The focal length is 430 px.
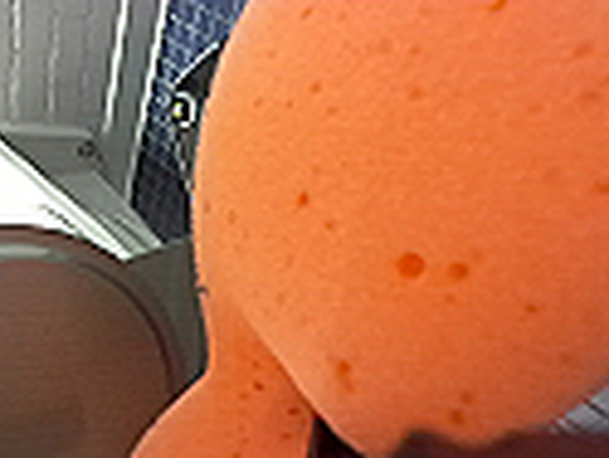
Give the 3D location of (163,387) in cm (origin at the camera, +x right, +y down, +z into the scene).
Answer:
(-6.0, 6.7, 17.7)

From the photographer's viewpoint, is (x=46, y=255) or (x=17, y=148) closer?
(x=46, y=255)

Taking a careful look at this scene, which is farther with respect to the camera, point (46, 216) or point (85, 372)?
point (46, 216)

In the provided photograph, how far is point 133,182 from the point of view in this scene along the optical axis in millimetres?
1242

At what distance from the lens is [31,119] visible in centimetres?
92.5

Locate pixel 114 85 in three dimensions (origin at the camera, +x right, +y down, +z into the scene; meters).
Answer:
(-0.463, -0.350, 1.016)

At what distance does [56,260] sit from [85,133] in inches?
39.11

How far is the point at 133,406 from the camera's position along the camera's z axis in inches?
6.62

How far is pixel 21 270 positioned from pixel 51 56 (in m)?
0.946

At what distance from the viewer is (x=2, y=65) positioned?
82.9cm

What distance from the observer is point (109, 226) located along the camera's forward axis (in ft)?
2.550

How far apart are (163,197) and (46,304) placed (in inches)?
43.43

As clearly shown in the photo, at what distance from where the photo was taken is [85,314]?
0.505ft

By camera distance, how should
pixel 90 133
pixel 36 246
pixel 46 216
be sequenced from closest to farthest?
pixel 36 246, pixel 46 216, pixel 90 133

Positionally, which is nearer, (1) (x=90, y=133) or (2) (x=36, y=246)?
(2) (x=36, y=246)

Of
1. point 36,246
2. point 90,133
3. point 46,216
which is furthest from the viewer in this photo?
point 90,133

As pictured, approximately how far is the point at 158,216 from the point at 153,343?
111.6cm

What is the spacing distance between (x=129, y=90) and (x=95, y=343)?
1037 mm

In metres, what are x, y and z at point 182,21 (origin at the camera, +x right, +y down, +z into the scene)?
(-0.291, -0.495, 1.005)

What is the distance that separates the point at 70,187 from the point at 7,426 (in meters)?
0.943

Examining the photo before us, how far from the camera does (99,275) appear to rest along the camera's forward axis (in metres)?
0.160

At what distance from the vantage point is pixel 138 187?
123.7 centimetres

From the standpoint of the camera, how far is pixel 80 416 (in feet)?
0.501
